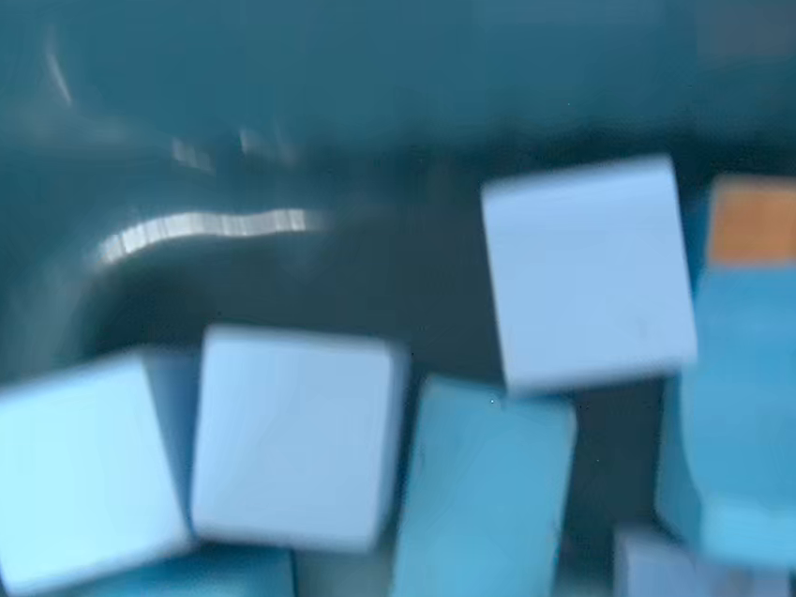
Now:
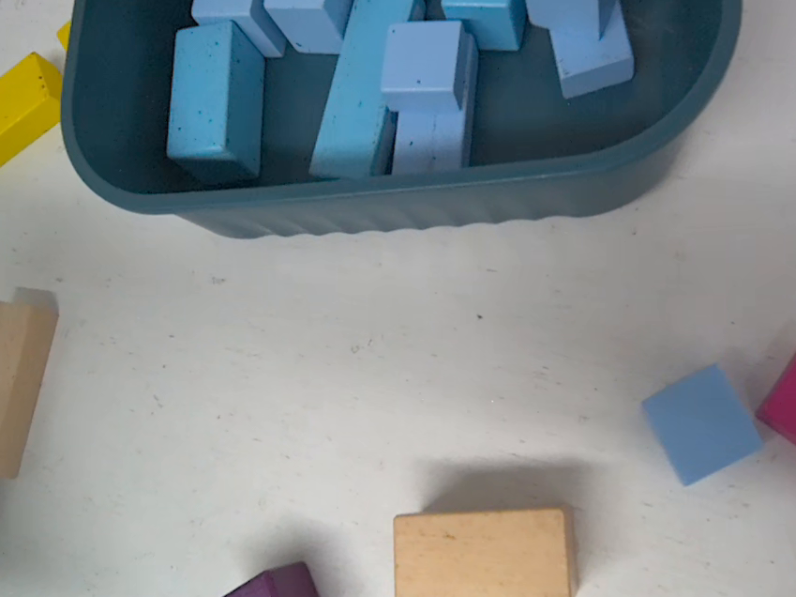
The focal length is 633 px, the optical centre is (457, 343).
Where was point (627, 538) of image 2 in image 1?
out of view
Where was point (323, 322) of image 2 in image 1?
out of view
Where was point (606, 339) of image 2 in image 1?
out of view
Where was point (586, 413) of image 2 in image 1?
out of view
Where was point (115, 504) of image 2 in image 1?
out of view
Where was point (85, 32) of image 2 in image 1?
out of view
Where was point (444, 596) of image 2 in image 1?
out of view
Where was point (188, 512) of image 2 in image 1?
out of view
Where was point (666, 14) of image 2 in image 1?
out of view
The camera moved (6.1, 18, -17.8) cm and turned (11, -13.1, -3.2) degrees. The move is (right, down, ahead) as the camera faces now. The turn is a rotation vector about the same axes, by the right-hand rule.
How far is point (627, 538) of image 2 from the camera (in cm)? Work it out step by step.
Same point in image 1: out of view, so can't triangulate
Estimated depth ≈ 22.8 cm
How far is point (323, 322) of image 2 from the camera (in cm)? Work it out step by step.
Same point in image 1: out of view, so can't triangulate
Estimated depth ≈ 27.2 cm
